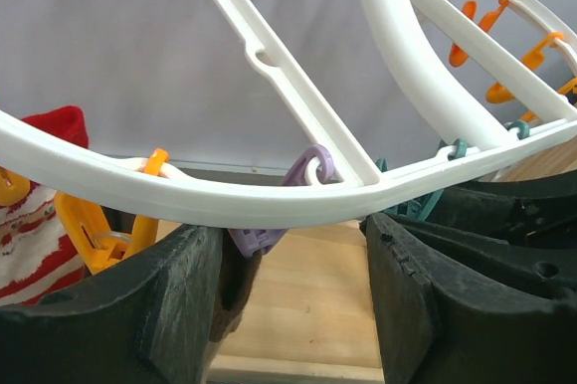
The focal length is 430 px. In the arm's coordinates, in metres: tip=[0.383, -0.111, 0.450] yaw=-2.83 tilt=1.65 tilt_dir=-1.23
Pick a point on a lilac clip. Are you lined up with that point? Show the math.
Lilac clip: pixel (252, 240)
Where the gripper would land if lowered vertically: (292, 220)
Offset right in the picture ≈ -0.014 m
Offset up in the picture ≈ -0.013 m
Picture right, in the arm's axes = (cos(yaw), sin(yaw)) = (cos(-2.83), sin(-2.83)) = (-0.952, -0.307)
Picture up, in the arm's axes = (-sin(yaw), cos(yaw)) = (0.307, -0.952)
Move = offset right × picture right + offset up × picture up = -0.014 × (-0.952, -0.307) + (-0.013) × (0.307, -0.952) = (0.009, 0.017) m
New position = tip + move = (0.383, -0.111) + (0.009, 0.017) = (0.392, -0.094) m
Distance to move = √(0.009² + 0.017²) = 0.019 m
Lined up (within 0.02 m)? 0.019 < 0.02, so yes
